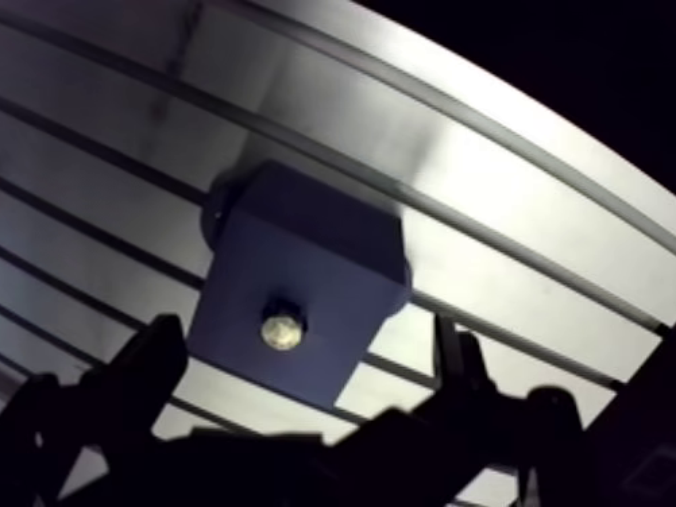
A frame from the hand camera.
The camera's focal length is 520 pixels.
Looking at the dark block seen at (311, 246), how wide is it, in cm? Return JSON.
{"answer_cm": 7}
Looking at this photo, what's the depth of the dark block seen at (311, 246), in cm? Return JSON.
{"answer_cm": 20}
